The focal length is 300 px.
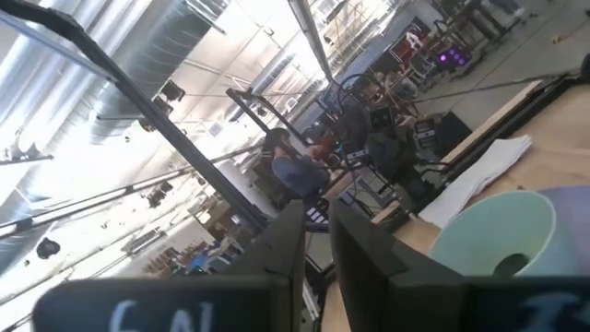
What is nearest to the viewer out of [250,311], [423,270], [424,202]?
[250,311]

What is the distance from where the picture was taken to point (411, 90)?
4114 mm

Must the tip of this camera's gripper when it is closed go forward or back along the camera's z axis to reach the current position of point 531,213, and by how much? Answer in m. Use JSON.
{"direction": "forward", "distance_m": 0.228}

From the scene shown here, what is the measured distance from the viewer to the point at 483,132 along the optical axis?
0.789 metres

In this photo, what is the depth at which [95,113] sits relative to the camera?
2452 mm

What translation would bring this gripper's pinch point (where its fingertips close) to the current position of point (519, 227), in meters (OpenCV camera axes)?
(0.257, 0.055, 0.246)

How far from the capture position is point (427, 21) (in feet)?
13.104

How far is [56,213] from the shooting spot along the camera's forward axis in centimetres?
289.3

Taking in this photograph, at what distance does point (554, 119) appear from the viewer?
0.579m

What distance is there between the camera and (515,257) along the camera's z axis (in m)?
0.362

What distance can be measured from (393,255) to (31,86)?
8.184 ft

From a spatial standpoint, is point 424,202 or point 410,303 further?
point 424,202

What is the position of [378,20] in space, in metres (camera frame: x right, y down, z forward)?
(1.121, -1.955, 4.041)

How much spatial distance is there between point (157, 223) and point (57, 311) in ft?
14.216

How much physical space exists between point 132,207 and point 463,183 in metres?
4.089

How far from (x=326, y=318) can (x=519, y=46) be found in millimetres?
4857

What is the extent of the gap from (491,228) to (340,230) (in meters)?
0.378

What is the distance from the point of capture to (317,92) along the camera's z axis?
13.828ft

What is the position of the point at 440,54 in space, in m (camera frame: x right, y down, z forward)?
(1.945, -1.487, 4.016)

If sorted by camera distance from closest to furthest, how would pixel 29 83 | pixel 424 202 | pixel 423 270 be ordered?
pixel 423 270 < pixel 424 202 < pixel 29 83

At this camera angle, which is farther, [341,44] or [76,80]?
[341,44]

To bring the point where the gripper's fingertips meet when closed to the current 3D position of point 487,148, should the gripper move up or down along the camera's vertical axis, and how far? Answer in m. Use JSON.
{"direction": "up", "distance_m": 0.057}

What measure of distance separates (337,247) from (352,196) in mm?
2039

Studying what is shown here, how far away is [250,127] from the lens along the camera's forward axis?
13.514 ft

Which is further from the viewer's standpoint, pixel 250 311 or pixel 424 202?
pixel 424 202

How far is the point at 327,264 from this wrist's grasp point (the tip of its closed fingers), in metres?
0.796

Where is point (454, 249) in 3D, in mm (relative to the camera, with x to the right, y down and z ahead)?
(208, 110, 391)
